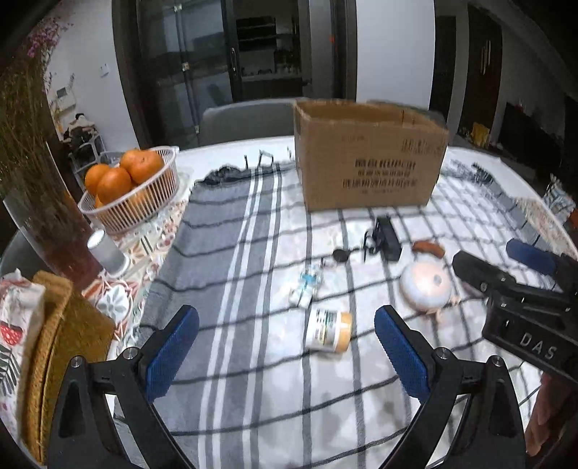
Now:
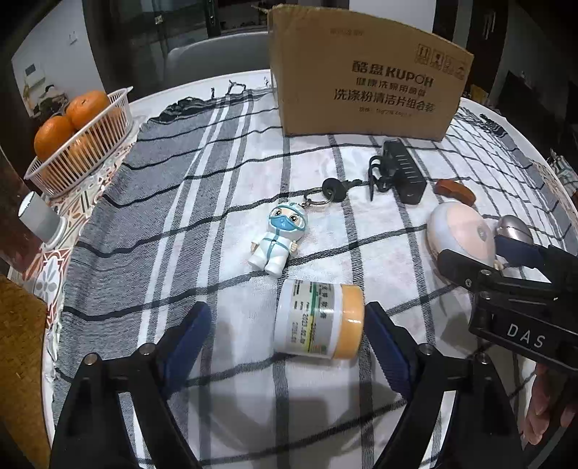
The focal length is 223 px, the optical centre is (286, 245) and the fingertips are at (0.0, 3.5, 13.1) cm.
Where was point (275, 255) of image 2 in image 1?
[304, 297]
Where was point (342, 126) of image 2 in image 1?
[348, 203]
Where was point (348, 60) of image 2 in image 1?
[352, 159]
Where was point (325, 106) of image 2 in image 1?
[336, 192]
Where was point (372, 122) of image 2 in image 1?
[370, 199]
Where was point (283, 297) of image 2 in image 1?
[311, 316]
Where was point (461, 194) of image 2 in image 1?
[432, 251]
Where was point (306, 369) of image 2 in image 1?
[321, 361]
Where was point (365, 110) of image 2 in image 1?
[365, 193]
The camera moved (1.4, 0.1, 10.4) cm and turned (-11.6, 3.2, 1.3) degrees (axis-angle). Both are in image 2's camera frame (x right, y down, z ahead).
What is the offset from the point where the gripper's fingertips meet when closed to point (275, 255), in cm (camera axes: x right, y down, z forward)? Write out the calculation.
Match in image 1: (304, 297)
Lens distortion: small
Without the rotation = (304, 297) rotated by (11.6, -3.2, -1.3) degrees = (292, 251)
Disparity in x = 292 - 275 = 17 px
Pixels from centre = 292 - 286 = 6 px
Depth = (focal length * move right - pixels from centre * move ahead) / disparity = (223 * 1.4 - 6 * 10.4) / 17 = (312.2 - 62.4) / 17 = 249.8 / 17 = 14.7 cm
Right of the camera = (x - centre x) * depth / focal length = (275 - 286) * 14.7 / 223 = -0.7 cm
Down from the camera = (y - centre y) * depth / focal length = (255 - 245) * 14.7 / 223 = 0.7 cm
Offset = (right, down, depth) - fingertips = (-0.7, 0.7, 14.7) - (0.0, 3.5, 13.1) = (-0.7, -2.8, 1.6) cm
Would closing now pinch that exact spot? no
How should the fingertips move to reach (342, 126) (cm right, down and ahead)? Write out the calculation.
Match in image 1: (348, 203)
Lens distortion: too large to triangulate
Depth by eye ~ 22.0 cm
Right of the camera ~ 6.3 cm
Down from the camera ~ -13.5 cm
Offset = (right, down, depth) - fingertips = (6.3, -13.5, 22.0) - (0.0, 3.5, 13.1) = (6.3, -17.0, 8.9) cm
Would closing now pinch that exact spot? no
